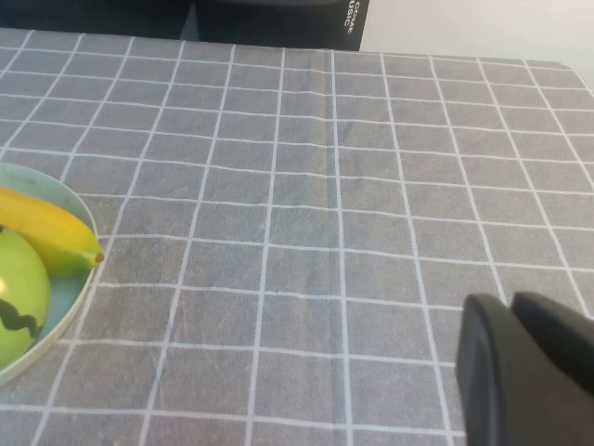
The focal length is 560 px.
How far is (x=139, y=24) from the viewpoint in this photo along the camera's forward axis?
23.90 inches

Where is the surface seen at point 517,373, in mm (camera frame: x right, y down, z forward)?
(34, 22, 84)

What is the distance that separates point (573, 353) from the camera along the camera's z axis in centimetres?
9.0

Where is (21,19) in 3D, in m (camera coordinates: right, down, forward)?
(-0.278, -0.218, 0.586)

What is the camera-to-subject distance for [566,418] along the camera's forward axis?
7.0 centimetres

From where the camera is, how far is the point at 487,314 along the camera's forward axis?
10.8 centimetres

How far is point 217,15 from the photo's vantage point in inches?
24.07

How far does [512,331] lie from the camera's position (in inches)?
3.84

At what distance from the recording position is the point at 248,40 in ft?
2.071

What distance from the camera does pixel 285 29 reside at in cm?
62.9

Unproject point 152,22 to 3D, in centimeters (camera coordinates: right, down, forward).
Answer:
(-14.7, -22.3, 60.8)

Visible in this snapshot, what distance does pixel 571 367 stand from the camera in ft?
0.279
